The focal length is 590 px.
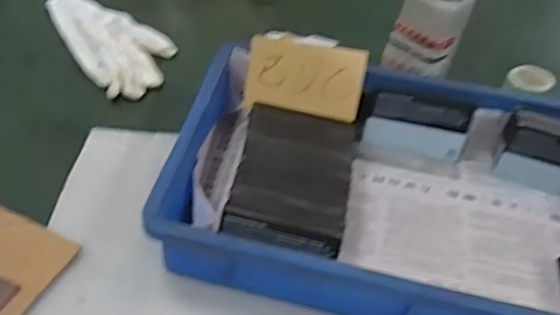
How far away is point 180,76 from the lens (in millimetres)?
628

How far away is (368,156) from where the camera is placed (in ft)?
1.862

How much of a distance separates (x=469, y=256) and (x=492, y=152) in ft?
0.400

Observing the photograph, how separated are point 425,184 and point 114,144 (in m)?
0.276

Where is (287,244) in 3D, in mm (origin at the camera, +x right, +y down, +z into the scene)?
(3, 61, 413)

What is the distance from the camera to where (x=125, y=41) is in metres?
0.626

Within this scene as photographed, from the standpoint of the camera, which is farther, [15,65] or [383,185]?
[15,65]

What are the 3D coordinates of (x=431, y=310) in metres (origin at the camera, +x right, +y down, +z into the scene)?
(0.098, 0.102, 0.403)

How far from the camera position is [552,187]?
1.784 feet

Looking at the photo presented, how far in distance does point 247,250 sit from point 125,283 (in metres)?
0.096

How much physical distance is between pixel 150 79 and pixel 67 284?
10.03 inches

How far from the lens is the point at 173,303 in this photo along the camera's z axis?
40.3 cm

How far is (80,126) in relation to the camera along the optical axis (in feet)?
1.773

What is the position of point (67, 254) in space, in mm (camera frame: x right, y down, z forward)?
(-160, 73, 424)

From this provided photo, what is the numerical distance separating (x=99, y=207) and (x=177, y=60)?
0.765 feet

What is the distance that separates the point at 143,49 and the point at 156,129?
0.385ft

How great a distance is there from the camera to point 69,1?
0.659 metres

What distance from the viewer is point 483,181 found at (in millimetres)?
550

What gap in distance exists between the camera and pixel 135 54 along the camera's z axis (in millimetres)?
616
